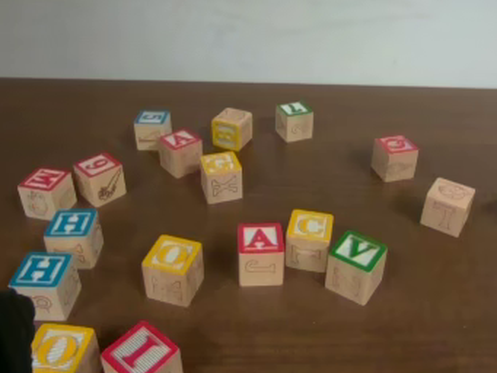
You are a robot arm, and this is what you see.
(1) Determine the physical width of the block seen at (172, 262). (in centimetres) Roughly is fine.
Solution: Best guess: 4 cm.
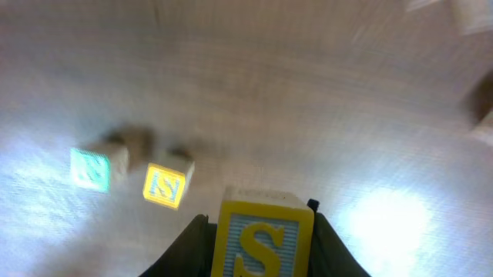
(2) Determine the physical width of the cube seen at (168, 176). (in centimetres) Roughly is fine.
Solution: Best guess: 3 cm.
